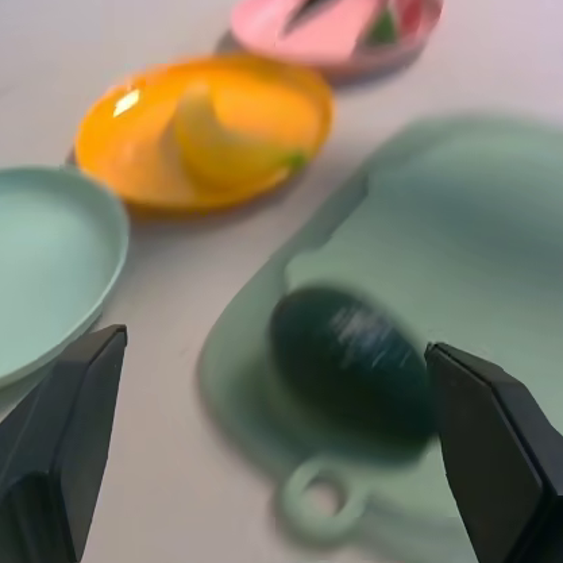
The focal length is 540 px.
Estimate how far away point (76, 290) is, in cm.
34.3
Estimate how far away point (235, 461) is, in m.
0.264
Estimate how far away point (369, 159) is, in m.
0.376
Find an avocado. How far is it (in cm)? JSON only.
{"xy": [342, 357], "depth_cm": 22.2}
